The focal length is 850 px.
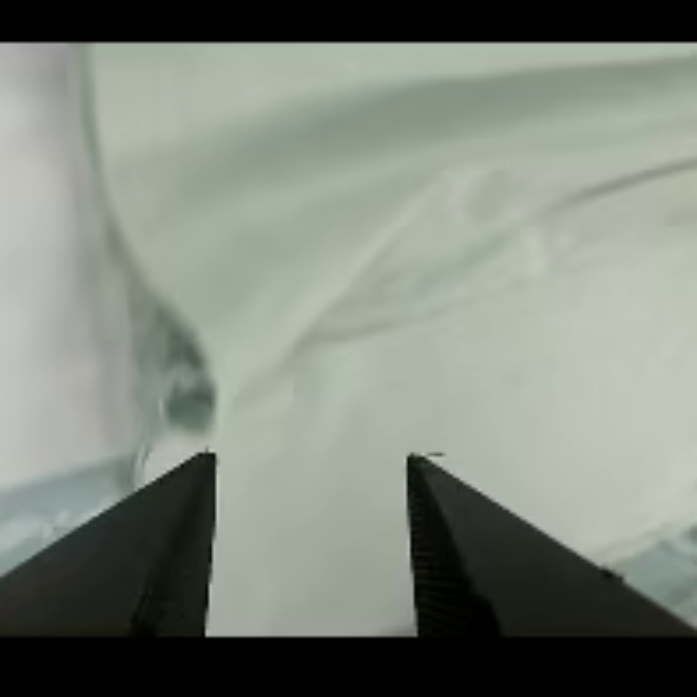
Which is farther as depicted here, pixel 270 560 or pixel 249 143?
pixel 270 560

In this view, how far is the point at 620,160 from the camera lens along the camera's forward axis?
33.3 centimetres

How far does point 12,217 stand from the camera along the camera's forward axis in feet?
0.722

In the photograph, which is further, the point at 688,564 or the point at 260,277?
the point at 688,564

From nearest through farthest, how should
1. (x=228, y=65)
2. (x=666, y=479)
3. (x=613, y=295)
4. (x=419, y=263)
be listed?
(x=228, y=65)
(x=419, y=263)
(x=613, y=295)
(x=666, y=479)

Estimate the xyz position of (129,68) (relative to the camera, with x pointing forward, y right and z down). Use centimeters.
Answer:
(21.8, -5.7, -7.2)

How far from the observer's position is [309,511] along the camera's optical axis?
331mm

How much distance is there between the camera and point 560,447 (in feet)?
1.313

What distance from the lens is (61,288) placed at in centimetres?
23.6

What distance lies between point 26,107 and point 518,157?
0.555 feet

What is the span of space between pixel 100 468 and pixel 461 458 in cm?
15.9

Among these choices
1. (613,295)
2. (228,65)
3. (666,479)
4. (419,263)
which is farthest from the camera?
(666,479)

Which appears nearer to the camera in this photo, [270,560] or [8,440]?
[8,440]

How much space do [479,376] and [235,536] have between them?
11.6 centimetres

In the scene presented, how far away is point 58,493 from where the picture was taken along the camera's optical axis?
10.49 inches

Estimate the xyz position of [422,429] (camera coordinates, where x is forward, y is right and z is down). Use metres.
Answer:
(0.344, 0.030, 0.033)

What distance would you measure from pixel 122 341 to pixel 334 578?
6.15 inches

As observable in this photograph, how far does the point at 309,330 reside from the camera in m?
0.290

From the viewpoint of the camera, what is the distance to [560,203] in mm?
326

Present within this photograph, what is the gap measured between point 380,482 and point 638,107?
0.176 metres

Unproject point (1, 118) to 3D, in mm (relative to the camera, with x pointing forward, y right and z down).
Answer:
(208, -86, -57)

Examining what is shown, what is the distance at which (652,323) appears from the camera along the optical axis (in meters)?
0.394

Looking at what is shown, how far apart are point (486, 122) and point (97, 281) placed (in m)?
0.140
